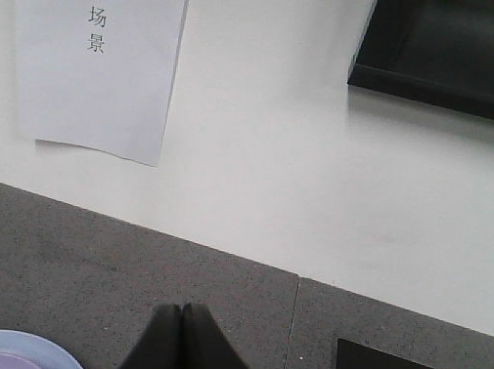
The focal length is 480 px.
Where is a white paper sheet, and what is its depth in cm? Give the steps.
Location: (98, 59)
Edges: (19, 82), (172, 82)
Apparent span = 172 - 19 = 153 px
True span ≈ 21.4 cm
Depth = focal length * true span / apparent span = 480 * 21.4 / 153 = 67.1 cm
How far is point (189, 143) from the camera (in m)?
0.67
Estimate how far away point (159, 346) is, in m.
0.09
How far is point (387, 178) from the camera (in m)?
0.61
